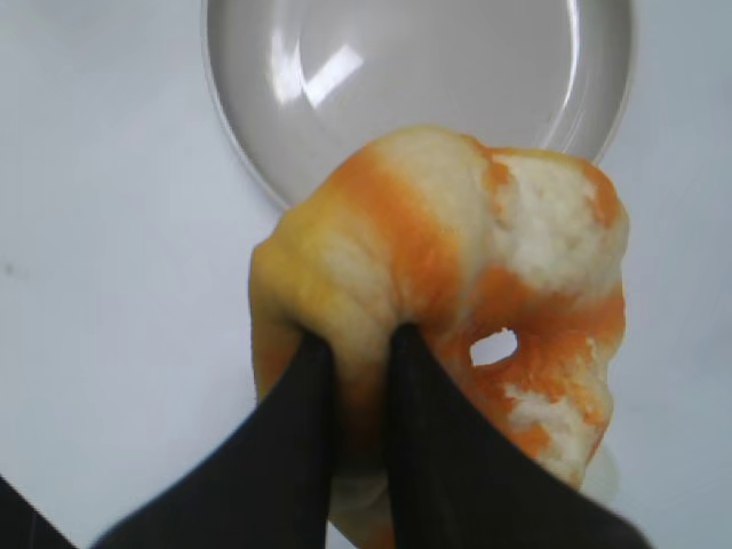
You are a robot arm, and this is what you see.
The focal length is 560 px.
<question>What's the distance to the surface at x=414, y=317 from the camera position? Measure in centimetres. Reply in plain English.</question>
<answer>Along the camera's viewing axis, the surface at x=414, y=317 is 10.2 centimetres out.</answer>
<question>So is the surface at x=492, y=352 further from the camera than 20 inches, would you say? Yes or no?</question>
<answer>No</answer>
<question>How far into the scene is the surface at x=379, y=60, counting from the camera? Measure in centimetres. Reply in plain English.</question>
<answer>Relative to the camera, the surface at x=379, y=60 sits at a depth of 30.6 centimetres.</answer>
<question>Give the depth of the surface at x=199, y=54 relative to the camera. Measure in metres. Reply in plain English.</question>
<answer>Looking through the camera, the surface at x=199, y=54 is about 0.306 metres away.</answer>
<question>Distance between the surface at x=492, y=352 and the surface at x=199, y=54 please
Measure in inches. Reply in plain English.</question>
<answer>The estimated distance from the surface at x=199, y=54 to the surface at x=492, y=352 is 8.9 inches.</answer>
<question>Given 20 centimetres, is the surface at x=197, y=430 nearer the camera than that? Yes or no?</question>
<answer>No</answer>
